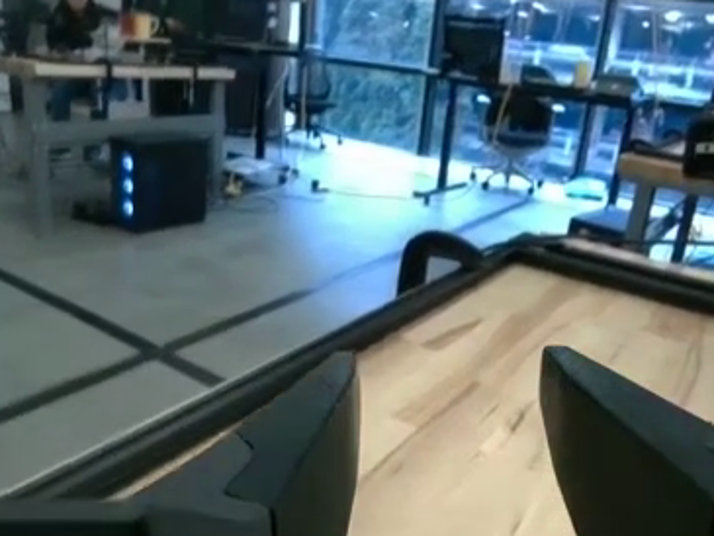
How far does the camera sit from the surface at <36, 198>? Depth: 330.8 centimeters.
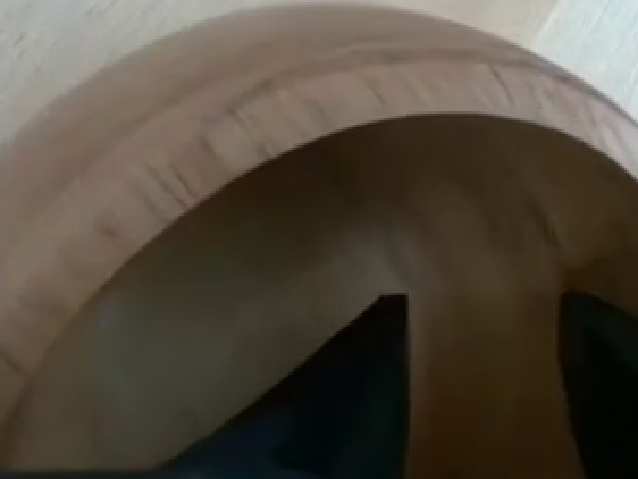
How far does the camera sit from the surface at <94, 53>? Depth: 11.6 centimeters.
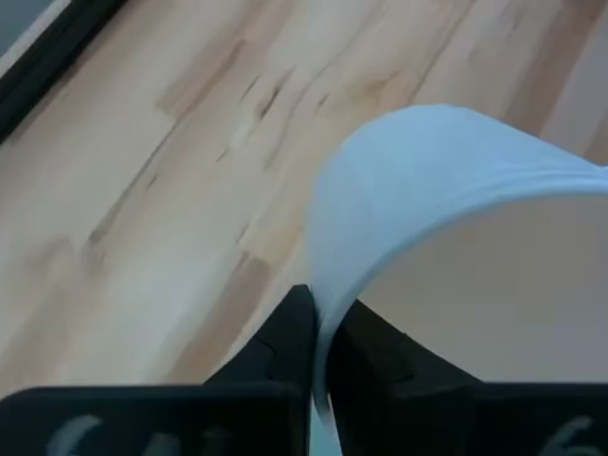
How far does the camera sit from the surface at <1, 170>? Depth: 28.7 centimeters.
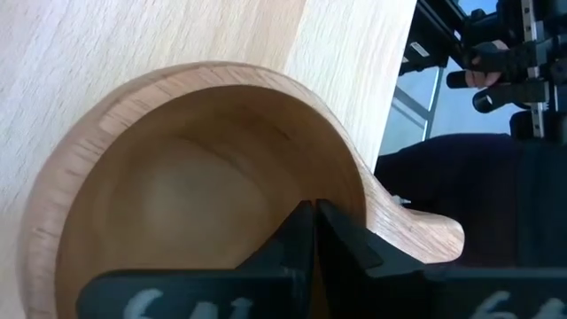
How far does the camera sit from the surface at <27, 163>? Depth: 9.4 centimeters.
